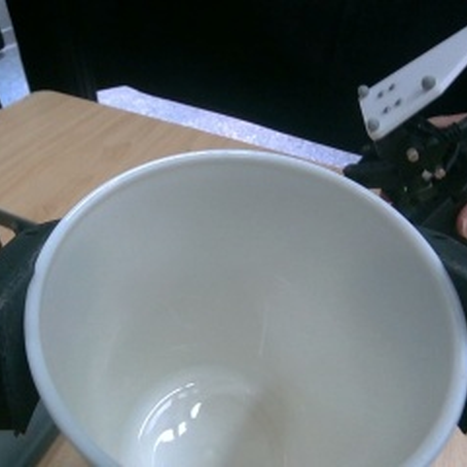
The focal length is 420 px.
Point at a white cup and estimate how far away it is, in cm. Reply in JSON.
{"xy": [248, 339], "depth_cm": 11.6}
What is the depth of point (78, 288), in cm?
8.3
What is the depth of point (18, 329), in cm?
7.1
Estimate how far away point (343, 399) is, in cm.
9.1
